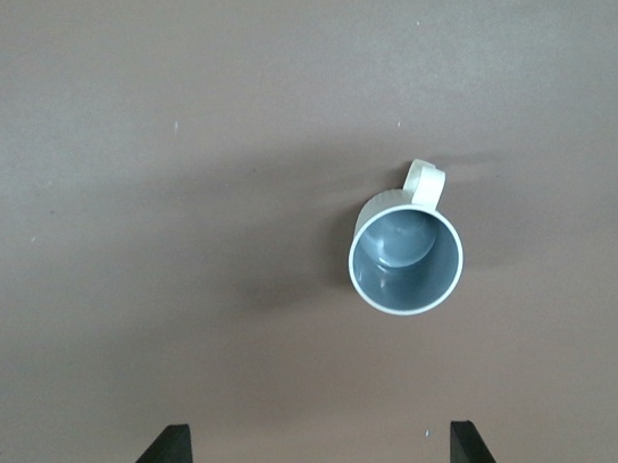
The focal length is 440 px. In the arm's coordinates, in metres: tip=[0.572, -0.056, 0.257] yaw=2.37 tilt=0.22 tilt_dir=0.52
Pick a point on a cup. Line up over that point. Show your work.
Cup: pixel (406, 253)
Where the gripper would land: (349, 272)
Gap right in the image ≈ 0.049 m
Gap up in the image ≈ -0.011 m (as if seen from straight overhead; perspective puts the point's pixel above the landing spot)
Image right, in the arm's axes = (cos(yaw), sin(yaw)) = (cos(2.37), sin(2.37)) = (-0.717, 0.697)
Image up, in the arm's axes = (-sin(yaw), cos(yaw)) = (-0.697, -0.717)
Move = gap right × image right + gap up × image up = 0.049 × (-0.717, 0.697) + (-0.011) × (-0.697, -0.717) = (-0.027, 0.042) m
Target = tip + move = (0.572, -0.056) + (-0.027, 0.042) = (0.545, -0.014) m
Distance to move = √((-0.027)² + 0.042²) = 0.050 m
Lined up already (within 0.02 m)? 0.050 ≥ 0.02, so no
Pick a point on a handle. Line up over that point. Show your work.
Handle: pixel (425, 179)
Where the gripper would land: (349, 272)
Gap right in the image ≈ 0.057 m
Gap up in the image ≈ 0.066 m
Image right, in the arm's axes = (cos(yaw), sin(yaw)) = (cos(2.37), sin(2.37)) = (-0.717, 0.697)
Image up, in the arm's axes = (-sin(yaw), cos(yaw)) = (-0.697, -0.717)
Move = gap right × image right + gap up × image up = 0.057 × (-0.717, 0.697) + 0.066 × (-0.697, -0.717) = (-0.087, -0.008) m
Target = tip + move = (0.572, -0.056) + (-0.087, -0.008) = (0.485, -0.064) m
Distance to move = √((-0.087)² + (-0.008)²) = 0.087 m
Lined up already (within 0.02 m)? 0.087 ≥ 0.02, so no
